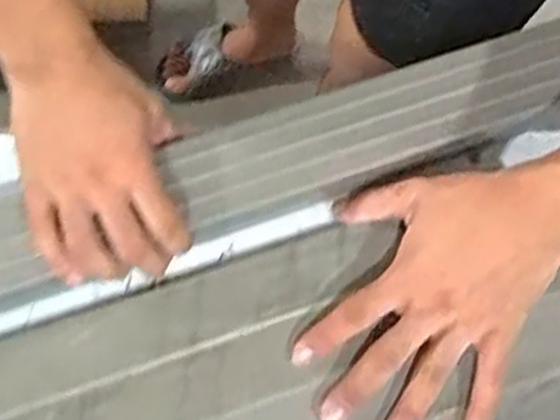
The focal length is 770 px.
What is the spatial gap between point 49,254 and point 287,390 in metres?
0.179

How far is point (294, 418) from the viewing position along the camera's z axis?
0.522 m

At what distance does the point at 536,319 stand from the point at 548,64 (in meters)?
0.182

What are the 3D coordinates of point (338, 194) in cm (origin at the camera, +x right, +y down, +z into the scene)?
(4.1, -1.4, 57.4)

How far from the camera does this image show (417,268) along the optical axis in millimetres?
514

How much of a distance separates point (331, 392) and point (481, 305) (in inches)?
4.40

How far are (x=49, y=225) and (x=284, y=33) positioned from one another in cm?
93.3

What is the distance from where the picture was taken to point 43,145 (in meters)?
0.485

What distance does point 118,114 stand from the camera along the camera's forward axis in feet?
1.569

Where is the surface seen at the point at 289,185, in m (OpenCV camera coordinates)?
(0.005, -0.019, 0.531)

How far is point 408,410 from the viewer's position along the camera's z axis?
518 millimetres

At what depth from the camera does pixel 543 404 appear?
53.5cm

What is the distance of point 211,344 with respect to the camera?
52.7cm

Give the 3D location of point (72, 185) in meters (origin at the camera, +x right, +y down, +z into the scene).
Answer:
(-0.134, -0.017, 0.483)

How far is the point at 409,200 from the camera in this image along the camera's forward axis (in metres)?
0.528

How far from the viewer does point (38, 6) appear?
1.411 ft

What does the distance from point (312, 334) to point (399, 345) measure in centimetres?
5.5
